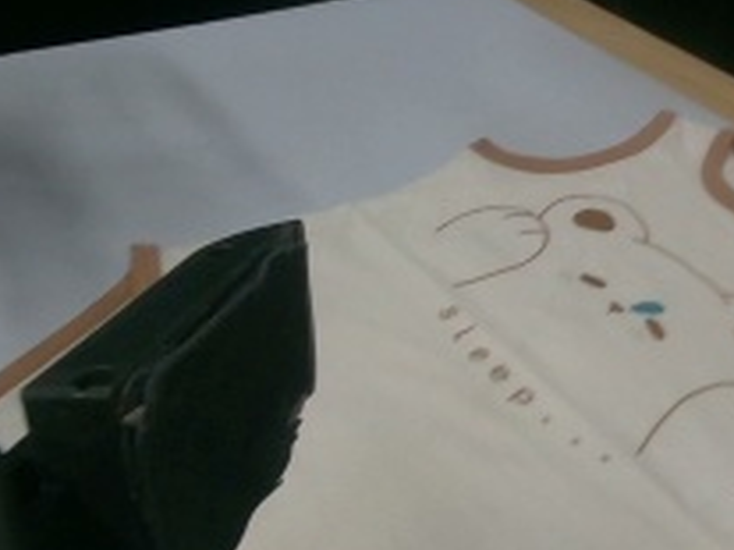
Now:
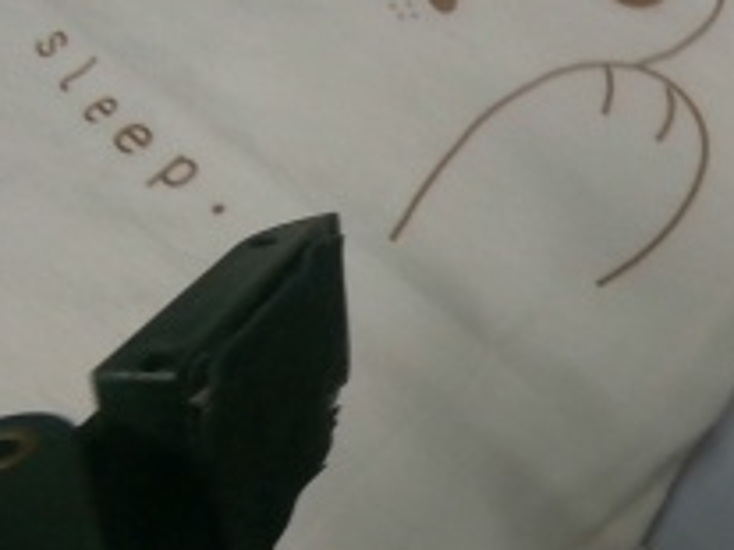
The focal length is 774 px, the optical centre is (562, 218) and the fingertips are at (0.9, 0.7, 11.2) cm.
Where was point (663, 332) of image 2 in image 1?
out of view
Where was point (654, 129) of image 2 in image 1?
out of view
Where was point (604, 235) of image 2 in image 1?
out of view
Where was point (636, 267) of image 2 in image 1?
out of view
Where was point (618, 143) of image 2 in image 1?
out of view
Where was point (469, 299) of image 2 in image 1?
[678, 492]
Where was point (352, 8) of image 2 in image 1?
[609, 327]
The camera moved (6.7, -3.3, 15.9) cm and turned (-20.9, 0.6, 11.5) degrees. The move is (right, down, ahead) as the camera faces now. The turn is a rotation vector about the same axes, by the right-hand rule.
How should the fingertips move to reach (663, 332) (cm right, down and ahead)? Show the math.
Match in image 1: out of view, so can't triangulate
Estimated depth ≈ 14.2 cm
Right of the camera = (x − centre x) × depth ÷ focal length = (663 − 562) × 14.2 ÷ 774 = 1.9 cm
Down from the camera = (y − centre y) × depth ÷ focal length = (332 − 218) × 14.2 ÷ 774 = 2.1 cm
From the fingertips = (right, down, depth) − fingertips = (1.9, 2.1, 14.2) − (0.9, 0.7, 11.2) = (1.0, 1.4, 3.0) cm
Between the fingers? no
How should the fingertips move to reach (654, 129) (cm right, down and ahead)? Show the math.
Match in image 1: out of view, so can't triangulate
Estimated depth ≈ 16.8 cm
Right of the camera = (x − centre x) × depth ÷ focal length = (654 − 562) × 16.8 ÷ 774 = 2.0 cm
Down from the camera = (y − centre y) × depth ÷ focal length = (129 − 218) × 16.8 ÷ 774 = -1.9 cm
From the fingertips = (right, down, depth) − fingertips = (2.0, -1.9, 16.8) − (0.9, 0.7, 11.2) = (1.1, -2.6, 5.6) cm
Between the fingers? no
